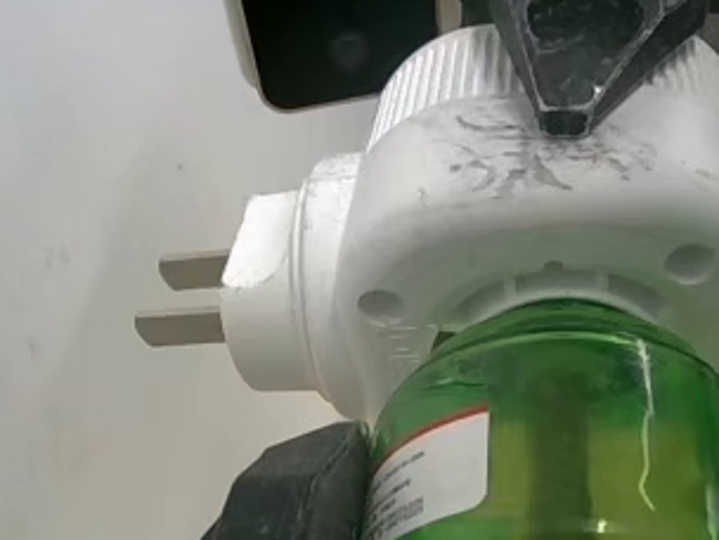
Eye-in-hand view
pixel (x=407, y=318) distance from the heater located at (x=549, y=214) = 2.0 centimetres
sensor-to-heater located at (x=549, y=214) distance = 9.5 centimetres
pixel (x=438, y=174) camera depth = 10.0 centimetres
farther from lens, pixel (x=694, y=403) or pixel (x=407, y=318) = pixel (x=407, y=318)
camera range to pixel (x=571, y=339) = 8.6 centimetres
pixel (x=651, y=143) distance from viewpoint = 9.7 centimetres
